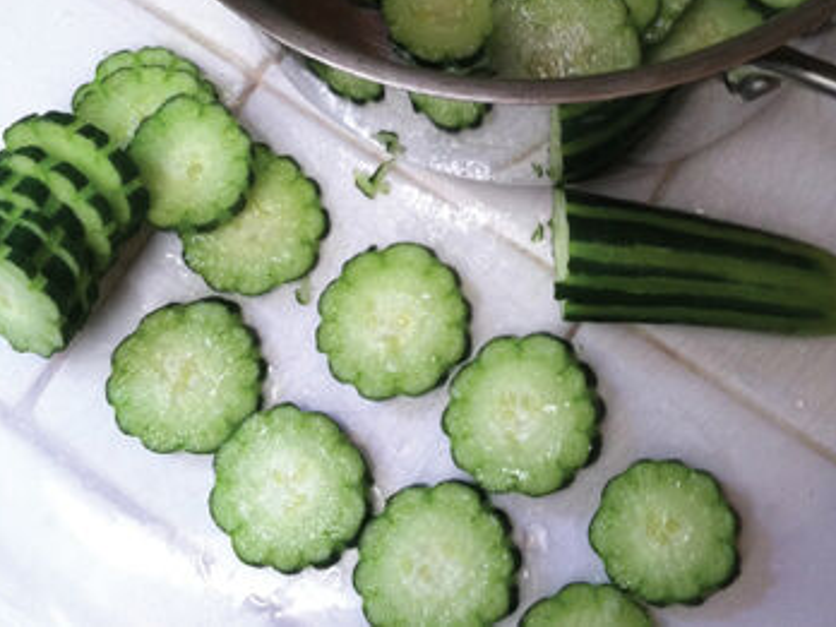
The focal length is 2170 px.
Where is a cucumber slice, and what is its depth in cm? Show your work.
Position in the image: (289, 491)
Endpoints: (284, 407), (294, 570)
Size in the image = sqrt((294 - 284)**2 + (570 - 407)**2) = 163 px
Physical size ~ 4.7 cm
Depth = focal length * physical size / size in the image = 2170 * 4.7 / 163 = 62.6 cm
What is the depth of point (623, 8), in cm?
59.8
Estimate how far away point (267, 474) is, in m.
0.62
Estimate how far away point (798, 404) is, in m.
0.64
